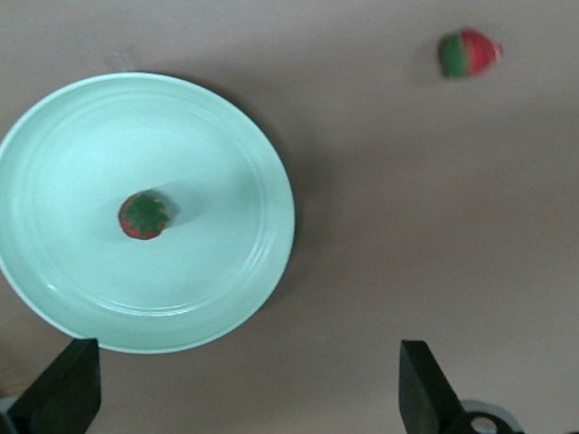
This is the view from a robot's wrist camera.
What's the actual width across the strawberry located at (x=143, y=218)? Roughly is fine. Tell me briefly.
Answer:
About 30 millimetres.
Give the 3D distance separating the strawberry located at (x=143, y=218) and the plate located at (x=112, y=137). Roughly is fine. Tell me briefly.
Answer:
Looks like 58 millimetres.
